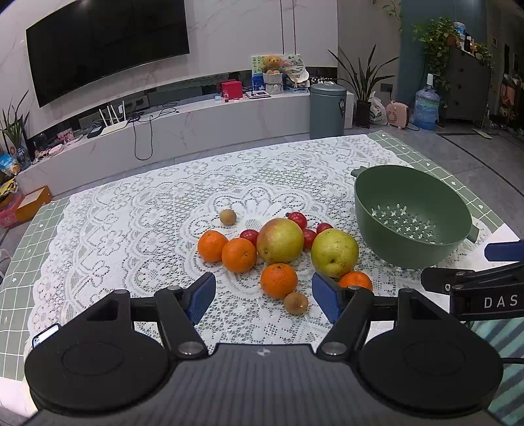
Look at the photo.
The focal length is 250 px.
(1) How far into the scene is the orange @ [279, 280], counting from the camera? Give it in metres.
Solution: 0.282 m.
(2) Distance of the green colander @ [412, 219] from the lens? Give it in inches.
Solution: 15.3 in.
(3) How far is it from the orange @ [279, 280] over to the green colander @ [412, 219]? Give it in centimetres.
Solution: 28.5 cm.
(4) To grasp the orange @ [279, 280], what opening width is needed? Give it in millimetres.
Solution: 45 mm.
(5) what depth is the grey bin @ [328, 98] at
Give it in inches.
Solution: 55.1 in.
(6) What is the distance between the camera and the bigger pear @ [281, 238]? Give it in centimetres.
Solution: 30.6 cm.
